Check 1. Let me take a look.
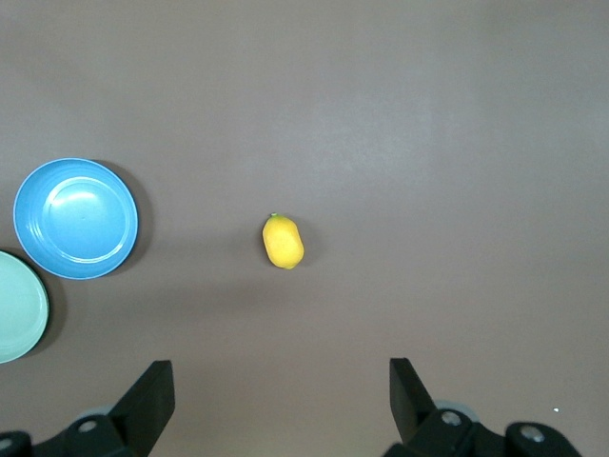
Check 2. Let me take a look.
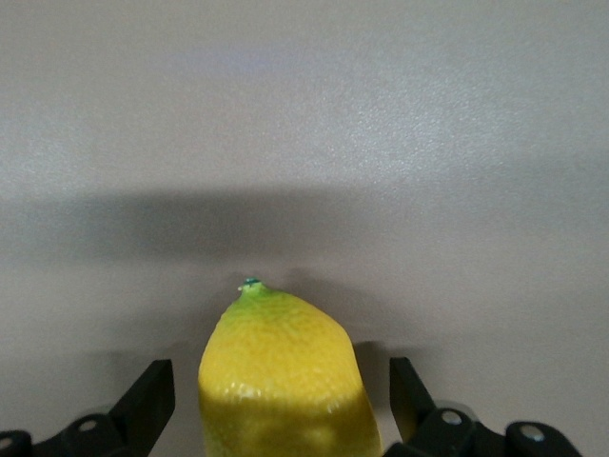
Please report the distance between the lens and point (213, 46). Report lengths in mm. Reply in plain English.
Relative to the camera, point (213, 46) sits at a depth of 144 millimeters.

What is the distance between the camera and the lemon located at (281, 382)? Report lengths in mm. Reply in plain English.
From where the picture was taken, the lemon located at (281, 382) is about 109 millimeters away.

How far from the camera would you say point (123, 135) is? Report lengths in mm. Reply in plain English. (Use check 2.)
From the look of it, point (123, 135) is 149 millimeters from the camera.

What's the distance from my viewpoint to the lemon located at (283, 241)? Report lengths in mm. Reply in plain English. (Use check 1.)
Along the camera's viewing axis, the lemon located at (283, 241) is 571 millimeters out.

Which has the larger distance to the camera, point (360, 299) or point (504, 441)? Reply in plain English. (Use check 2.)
For point (360, 299) versus point (504, 441), the deeper object is point (360, 299).

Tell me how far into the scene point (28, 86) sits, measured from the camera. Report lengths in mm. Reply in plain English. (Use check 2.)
From the lens, point (28, 86) is about 147 millimeters away.

